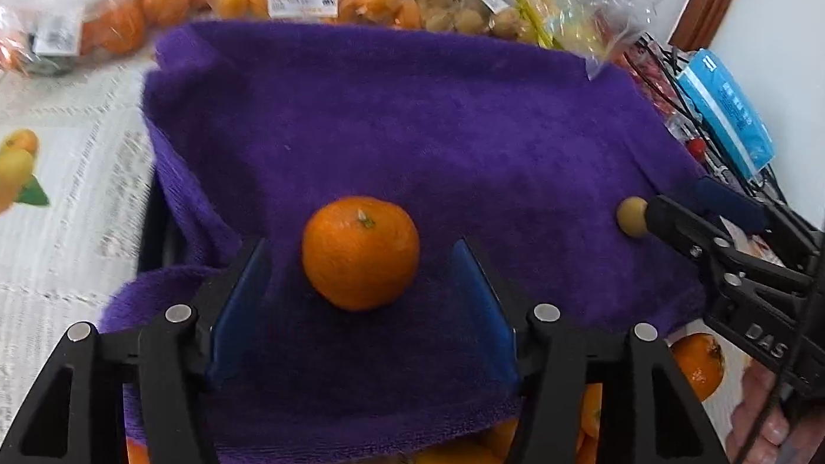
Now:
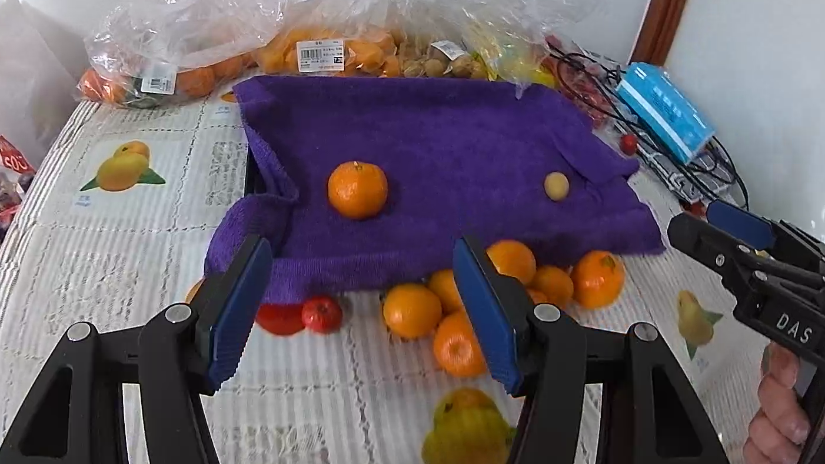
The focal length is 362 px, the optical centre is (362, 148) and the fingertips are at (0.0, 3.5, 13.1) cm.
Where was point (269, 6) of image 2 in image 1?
out of view
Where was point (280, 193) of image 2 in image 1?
[210, 253]
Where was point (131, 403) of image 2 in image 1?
out of view
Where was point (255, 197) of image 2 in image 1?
[157, 275]
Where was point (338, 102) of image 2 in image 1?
[326, 64]
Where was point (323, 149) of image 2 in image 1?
[299, 147]
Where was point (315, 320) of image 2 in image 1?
out of view
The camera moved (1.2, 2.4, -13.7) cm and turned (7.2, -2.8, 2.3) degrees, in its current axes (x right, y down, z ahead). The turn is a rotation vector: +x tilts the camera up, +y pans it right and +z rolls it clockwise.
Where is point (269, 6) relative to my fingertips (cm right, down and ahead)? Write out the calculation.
Same point in image 1: out of view, so can't triangulate
Estimated depth ≈ 28.8 cm
Right of the camera ≈ -8.0 cm
Down from the camera ≈ -12.3 cm
Offset = (right, down, depth) - fingertips = (-8.0, -12.3, 28.8) - (0.0, 3.5, 13.1) = (-8.0, -15.8, 15.7) cm
If I closed now, would that point be between the fingertips? no
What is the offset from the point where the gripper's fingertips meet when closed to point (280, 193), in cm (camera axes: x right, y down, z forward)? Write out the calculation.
Same point in image 1: (210, 253)
Lens distortion: noticeable, but triangulation still works here
Without the rotation = (210, 253) rotated by (-7.2, 2.8, -2.3) degrees = (229, 308)
Parallax in y = 308 - 193 = 115 px
Pixels from centre = 308 - 148 = 160 px
Depth = (focal length * move down - pixels from centre * move ahead) / parallax = (362 * 2.4 - 160 * (-13.7)) / 115 = (868.8 - (-2192)) / 115 = 3060.8 / 115 = 26.6 cm
Right of the camera ≈ -6.2 cm
Down from the camera ≈ 3.3 cm
Offset = (right, down, depth) - fingertips = (-6.2, 3.3, 26.6) - (0.0, 3.5, 13.1) = (-6.2, -0.2, 13.5) cm
If I closed now, would that point be between the fingertips? no
